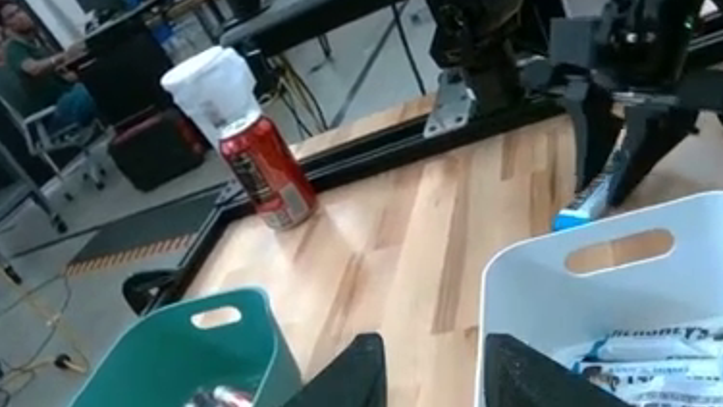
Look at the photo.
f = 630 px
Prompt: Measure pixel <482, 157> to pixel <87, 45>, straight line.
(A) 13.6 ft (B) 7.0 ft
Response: A

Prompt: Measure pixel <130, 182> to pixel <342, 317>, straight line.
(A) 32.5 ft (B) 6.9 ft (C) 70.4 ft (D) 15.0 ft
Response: D

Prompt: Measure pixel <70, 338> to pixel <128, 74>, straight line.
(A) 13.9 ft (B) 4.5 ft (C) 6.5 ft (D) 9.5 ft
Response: C

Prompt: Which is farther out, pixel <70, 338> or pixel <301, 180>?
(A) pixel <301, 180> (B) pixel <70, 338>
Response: B

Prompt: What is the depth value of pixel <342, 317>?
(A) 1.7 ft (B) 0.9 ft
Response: A

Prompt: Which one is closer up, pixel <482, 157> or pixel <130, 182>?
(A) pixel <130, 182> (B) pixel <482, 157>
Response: B

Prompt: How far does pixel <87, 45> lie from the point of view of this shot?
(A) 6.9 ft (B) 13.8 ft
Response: B

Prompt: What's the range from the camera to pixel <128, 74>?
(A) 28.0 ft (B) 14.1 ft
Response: B

